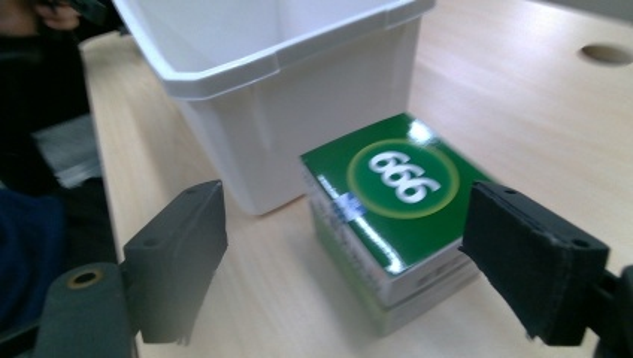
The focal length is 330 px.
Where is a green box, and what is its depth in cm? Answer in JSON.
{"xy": [390, 179], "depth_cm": 16.3}
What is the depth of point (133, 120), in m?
0.366
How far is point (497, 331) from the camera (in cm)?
17.6
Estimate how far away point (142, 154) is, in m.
0.321
